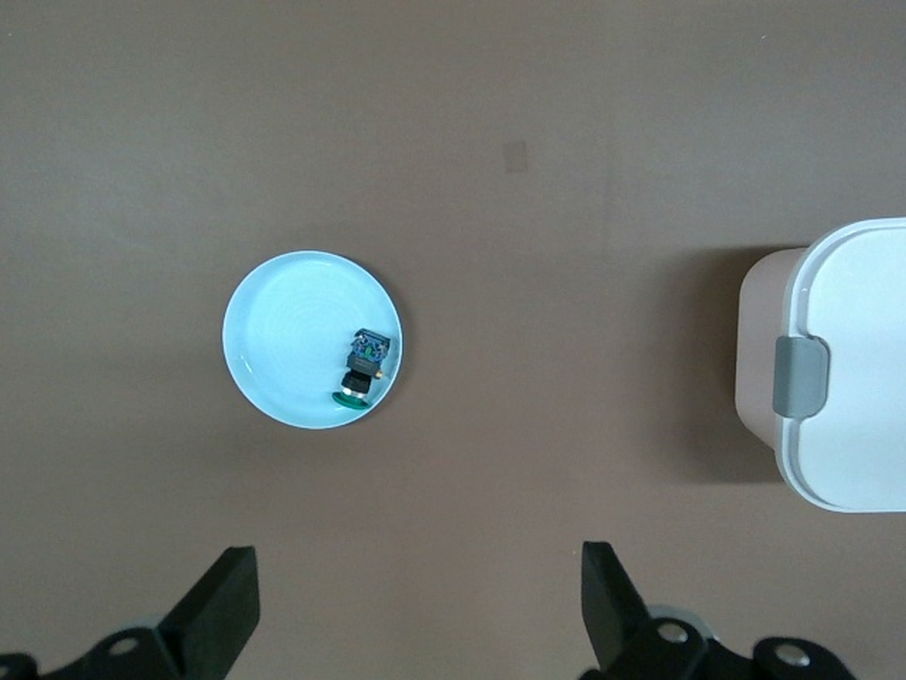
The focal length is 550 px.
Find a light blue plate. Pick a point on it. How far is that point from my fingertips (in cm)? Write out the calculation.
Where the fingertips would meet: at (423, 553), depth: about 16.4 cm
Light blue plate: at (297, 310), depth: about 56.9 cm
Ahead = object depth - fingertip depth = 56.9 - 16.4 = 40.5 cm
Right of the fingertips: about -15.5 cm
Down from the fingertips: about -9.9 cm
Straight-line distance = sqrt(ahead^2 + right^2 + down^2) = sqrt(40.5^2 + (-15.5)^2 + (-9.9)^2) = 44.5 cm
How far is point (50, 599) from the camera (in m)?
0.626
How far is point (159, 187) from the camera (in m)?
0.551
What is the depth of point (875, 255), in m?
0.408
